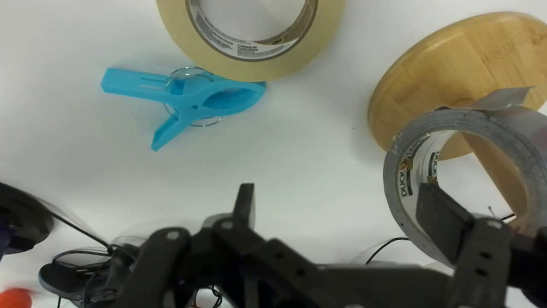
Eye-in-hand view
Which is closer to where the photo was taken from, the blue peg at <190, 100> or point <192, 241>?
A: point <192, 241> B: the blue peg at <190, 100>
A
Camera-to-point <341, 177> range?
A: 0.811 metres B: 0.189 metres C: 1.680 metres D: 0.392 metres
D
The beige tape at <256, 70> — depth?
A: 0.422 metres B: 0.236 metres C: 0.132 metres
B
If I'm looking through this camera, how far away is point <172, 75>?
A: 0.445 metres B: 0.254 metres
B
